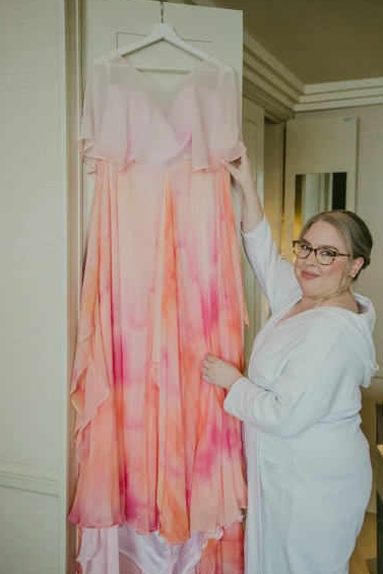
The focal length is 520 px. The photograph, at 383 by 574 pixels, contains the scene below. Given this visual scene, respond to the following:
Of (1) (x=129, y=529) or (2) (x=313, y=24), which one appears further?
(2) (x=313, y=24)

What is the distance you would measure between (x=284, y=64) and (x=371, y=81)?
0.65 m

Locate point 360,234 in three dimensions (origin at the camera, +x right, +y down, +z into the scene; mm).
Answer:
(501, -157, 1548)

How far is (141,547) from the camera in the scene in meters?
1.61

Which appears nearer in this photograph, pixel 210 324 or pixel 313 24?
pixel 210 324

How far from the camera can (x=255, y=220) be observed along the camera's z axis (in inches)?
68.3

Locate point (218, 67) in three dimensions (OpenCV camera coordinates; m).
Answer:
(0.08, -0.65, 1.54)

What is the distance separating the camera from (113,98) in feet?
4.79

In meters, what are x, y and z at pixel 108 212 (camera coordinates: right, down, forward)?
(-0.24, -0.21, 1.48)

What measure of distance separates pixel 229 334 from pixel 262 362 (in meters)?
0.13

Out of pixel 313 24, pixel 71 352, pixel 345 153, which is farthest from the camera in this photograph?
pixel 345 153

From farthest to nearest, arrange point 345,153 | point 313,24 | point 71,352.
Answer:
point 345,153
point 313,24
point 71,352

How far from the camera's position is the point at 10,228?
62.2 inches

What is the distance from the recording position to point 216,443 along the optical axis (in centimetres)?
156

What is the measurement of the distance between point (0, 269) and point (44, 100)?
523 millimetres

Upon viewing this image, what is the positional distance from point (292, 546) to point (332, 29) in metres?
2.40

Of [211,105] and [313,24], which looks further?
[313,24]

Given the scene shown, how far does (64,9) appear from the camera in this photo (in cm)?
143

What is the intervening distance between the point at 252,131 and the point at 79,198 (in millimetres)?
1835

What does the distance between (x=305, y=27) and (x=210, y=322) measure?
6.09 feet

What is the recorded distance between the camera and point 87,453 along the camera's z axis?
1.47 metres

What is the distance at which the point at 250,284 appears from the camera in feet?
10.4

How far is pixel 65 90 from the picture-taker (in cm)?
145
